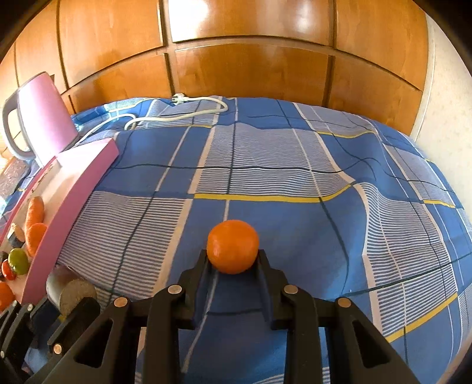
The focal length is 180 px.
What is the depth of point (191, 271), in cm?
9.4
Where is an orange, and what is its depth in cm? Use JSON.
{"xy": [233, 242], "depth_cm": 10.2}
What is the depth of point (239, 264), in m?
0.101
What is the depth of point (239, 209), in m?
0.163
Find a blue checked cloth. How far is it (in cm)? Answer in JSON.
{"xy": [348, 208], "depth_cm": 13.6}
